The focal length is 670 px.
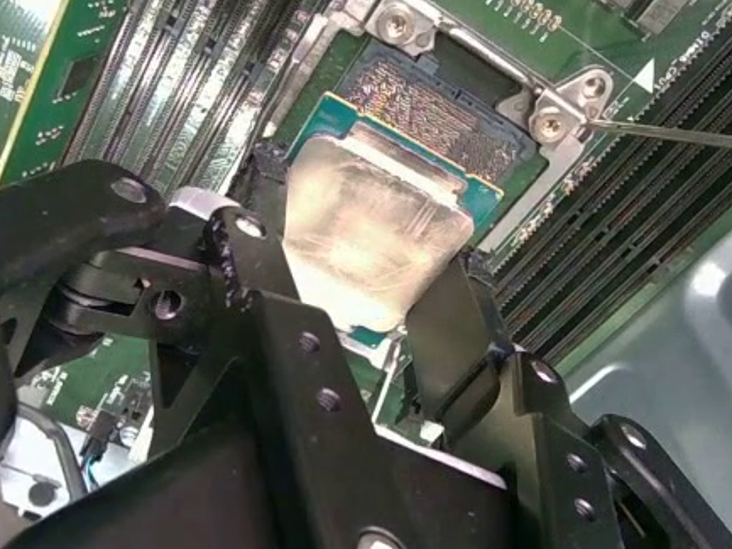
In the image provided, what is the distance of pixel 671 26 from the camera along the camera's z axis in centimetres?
16.1

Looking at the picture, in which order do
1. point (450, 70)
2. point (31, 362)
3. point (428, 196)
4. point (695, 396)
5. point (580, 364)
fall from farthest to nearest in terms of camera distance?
point (580, 364) > point (695, 396) > point (450, 70) > point (428, 196) > point (31, 362)

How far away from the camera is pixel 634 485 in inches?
4.22

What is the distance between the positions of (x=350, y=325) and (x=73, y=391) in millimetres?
118

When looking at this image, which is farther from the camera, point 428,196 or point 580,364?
point 580,364

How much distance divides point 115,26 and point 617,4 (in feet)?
0.37

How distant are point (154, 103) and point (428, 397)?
9.8cm

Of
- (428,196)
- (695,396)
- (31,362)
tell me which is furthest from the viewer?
(695,396)

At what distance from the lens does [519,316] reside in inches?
8.19

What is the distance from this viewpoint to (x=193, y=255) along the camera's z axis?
10.8cm

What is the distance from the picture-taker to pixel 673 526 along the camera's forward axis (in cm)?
10.1

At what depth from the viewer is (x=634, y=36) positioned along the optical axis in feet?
0.53

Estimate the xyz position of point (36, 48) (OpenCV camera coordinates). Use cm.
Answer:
(-8.0, -5.5, 15.7)

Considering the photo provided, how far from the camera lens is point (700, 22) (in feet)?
0.53

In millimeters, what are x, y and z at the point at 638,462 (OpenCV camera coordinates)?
(43, 30, 110)

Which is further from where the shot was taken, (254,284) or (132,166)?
(132,166)

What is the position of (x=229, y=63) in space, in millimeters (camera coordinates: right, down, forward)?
(-33, -51, 160)

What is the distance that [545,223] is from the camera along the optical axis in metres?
0.19

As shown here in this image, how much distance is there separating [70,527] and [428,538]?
0.130 ft

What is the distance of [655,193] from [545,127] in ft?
0.13

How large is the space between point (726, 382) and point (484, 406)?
9.2cm

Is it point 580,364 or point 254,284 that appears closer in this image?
point 254,284

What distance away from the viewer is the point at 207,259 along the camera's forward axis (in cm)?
10.8
